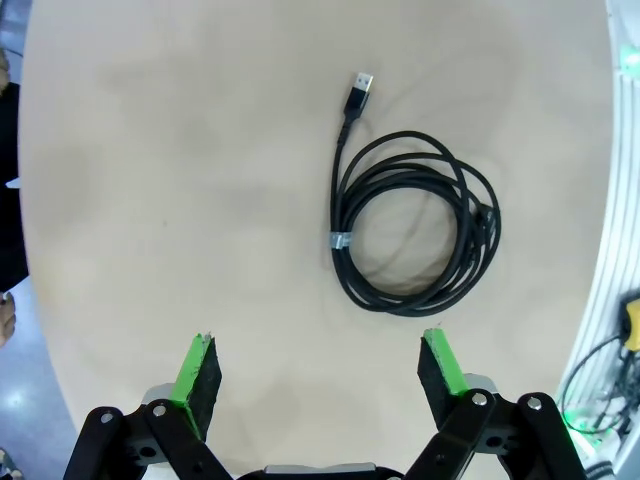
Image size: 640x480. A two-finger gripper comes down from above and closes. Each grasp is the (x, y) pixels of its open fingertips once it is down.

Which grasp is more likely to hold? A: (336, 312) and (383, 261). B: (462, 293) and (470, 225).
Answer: A

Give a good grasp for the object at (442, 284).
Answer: [[388, 211], [417, 131]]

